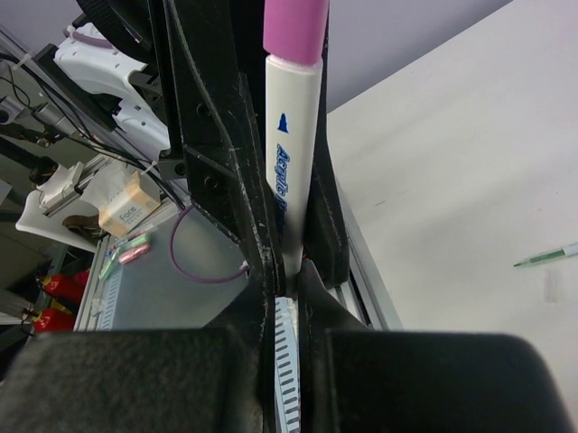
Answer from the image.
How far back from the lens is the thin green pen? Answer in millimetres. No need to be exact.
Approximately 357 mm
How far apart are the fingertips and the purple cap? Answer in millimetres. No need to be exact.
Approximately 96 mm
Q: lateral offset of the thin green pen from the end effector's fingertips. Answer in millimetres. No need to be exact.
273 mm to the right
